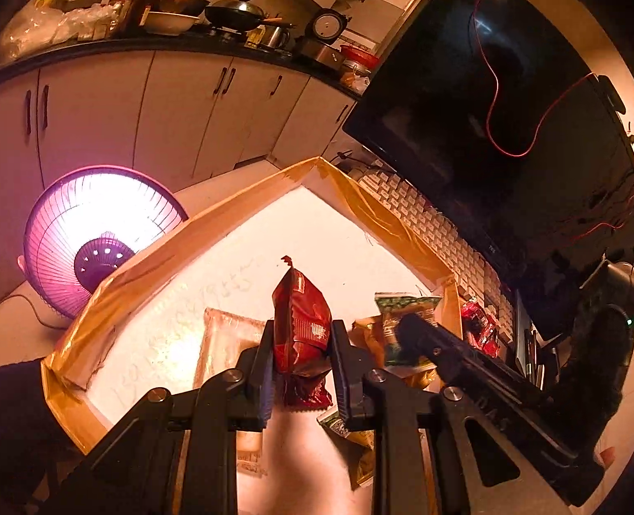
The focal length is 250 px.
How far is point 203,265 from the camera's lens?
16.1 centimetres

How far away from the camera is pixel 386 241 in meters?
0.309

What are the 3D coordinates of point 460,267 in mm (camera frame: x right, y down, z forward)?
(229, 15, 360)

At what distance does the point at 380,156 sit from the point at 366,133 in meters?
0.047

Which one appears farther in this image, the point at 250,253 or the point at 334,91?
the point at 334,91

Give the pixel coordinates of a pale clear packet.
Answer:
(226,342)

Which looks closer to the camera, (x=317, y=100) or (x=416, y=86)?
(x=416, y=86)

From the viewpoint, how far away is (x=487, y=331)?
27.5 cm

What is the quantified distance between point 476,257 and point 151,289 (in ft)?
1.588

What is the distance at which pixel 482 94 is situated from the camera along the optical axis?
0.881 ft

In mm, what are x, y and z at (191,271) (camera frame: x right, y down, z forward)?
(-82, 9, 153)

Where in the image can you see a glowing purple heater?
(95, 235)

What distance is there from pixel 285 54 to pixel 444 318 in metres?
1.761

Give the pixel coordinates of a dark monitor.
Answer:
[501,116]

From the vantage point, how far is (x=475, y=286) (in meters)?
0.362

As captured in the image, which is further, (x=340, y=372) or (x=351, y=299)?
(x=351, y=299)

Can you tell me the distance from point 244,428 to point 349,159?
0.383 m

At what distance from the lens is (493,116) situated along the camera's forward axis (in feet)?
0.917

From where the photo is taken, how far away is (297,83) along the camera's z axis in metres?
1.284

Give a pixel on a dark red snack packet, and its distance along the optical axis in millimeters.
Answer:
[302, 321], 98 millimeters

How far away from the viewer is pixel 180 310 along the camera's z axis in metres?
0.133
